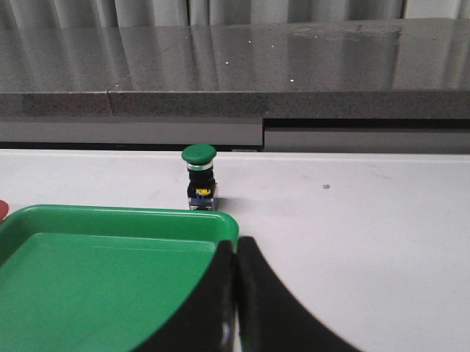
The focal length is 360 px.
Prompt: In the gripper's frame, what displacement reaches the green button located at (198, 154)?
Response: Left by 4 cm, down by 5 cm and forward by 27 cm.

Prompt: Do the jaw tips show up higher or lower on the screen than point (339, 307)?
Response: Higher.

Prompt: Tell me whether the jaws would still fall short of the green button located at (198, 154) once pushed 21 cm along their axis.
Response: Yes.

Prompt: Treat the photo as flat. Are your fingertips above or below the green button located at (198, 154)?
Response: Below.

